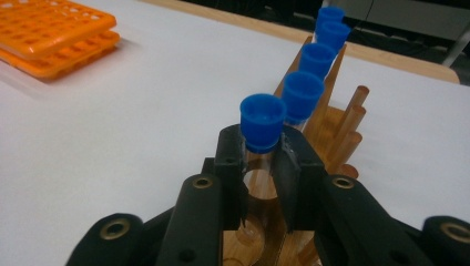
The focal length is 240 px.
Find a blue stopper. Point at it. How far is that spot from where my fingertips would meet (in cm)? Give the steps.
Where the fingertips would meet: pixel (253, 151), depth ≈ 11.2 cm
Blue stopper: pixel (262, 106), depth ≈ 8.4 cm
Ahead = object depth - fingertip depth = 8.4 - 11.2 = -2.8 cm
Right of the fingertips ≈ 0.1 cm
Down from the fingertips ≈ -1.8 cm
Distance = sqrt(ahead^2 + right^2 + down^2) = sqrt((-2.8)^2 + 0.1^2 + (-1.8)^2) = 3.3 cm
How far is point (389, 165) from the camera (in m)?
0.224
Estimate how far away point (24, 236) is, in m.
0.173
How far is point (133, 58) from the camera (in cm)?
34.5
